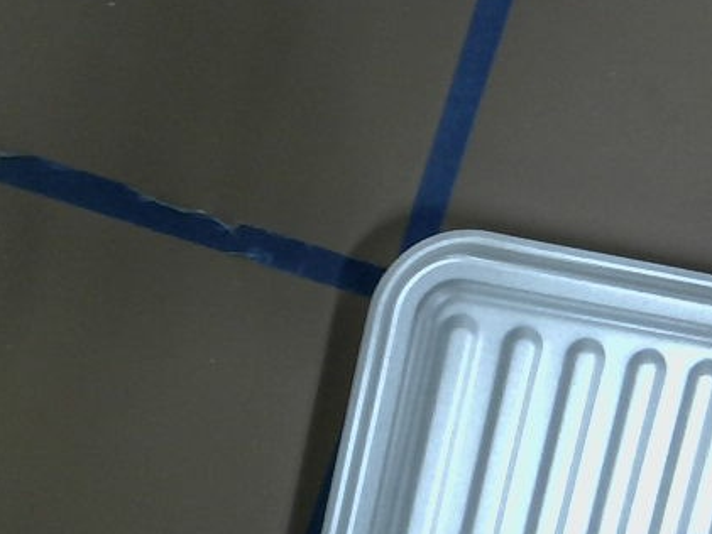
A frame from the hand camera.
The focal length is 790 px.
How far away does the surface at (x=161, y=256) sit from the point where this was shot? roughly 225mm
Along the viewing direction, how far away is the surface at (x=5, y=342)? roughly 224mm
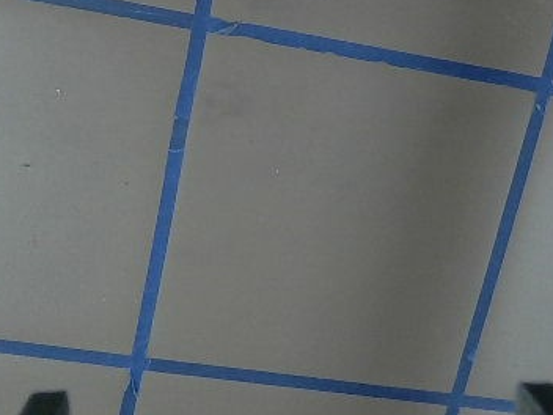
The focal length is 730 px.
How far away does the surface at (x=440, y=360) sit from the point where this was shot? roughly 553mm
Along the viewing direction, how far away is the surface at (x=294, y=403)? roughly 546mm
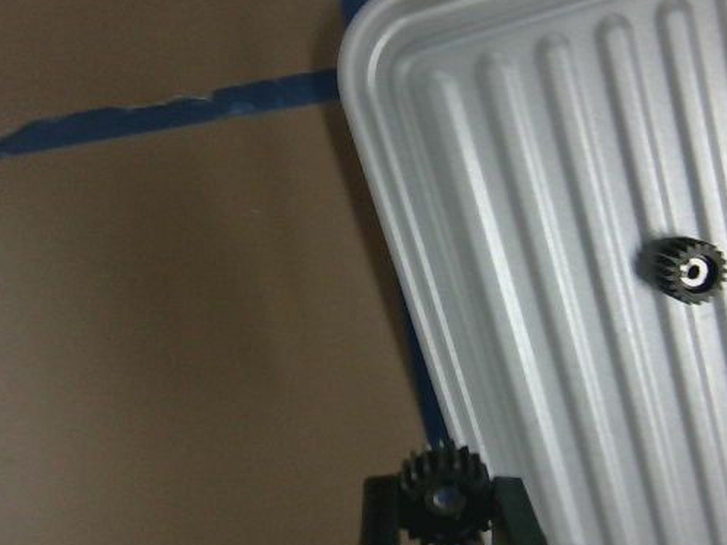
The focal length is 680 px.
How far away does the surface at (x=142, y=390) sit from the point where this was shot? roughly 244mm
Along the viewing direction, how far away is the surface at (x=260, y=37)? roughly 217mm
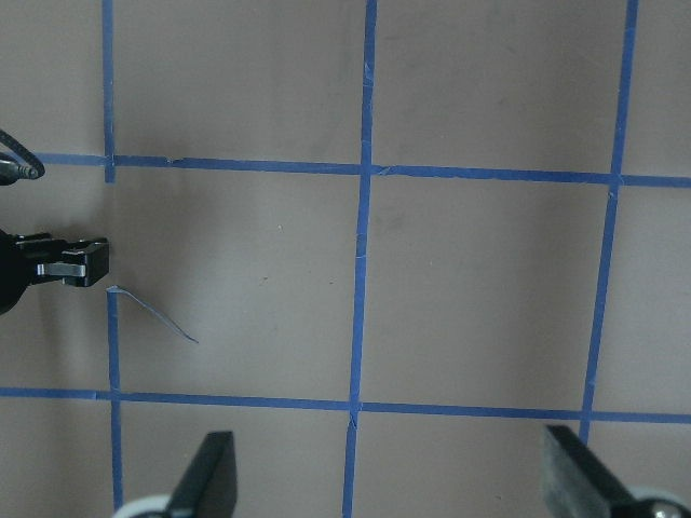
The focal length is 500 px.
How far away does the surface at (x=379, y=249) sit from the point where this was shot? roughly 487mm
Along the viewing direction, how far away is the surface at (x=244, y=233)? roughly 487mm
